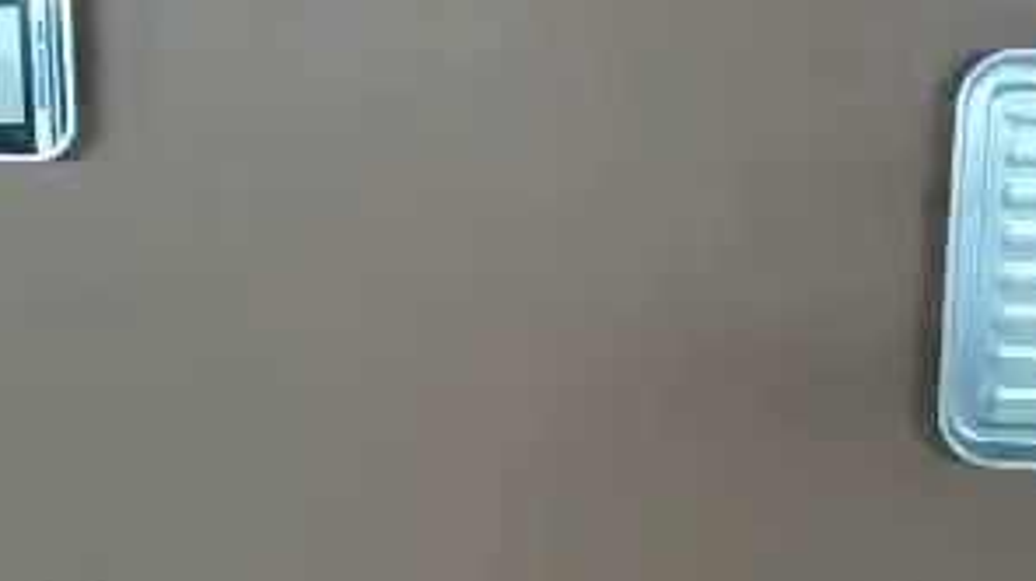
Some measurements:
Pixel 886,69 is 0.0 in above the table.
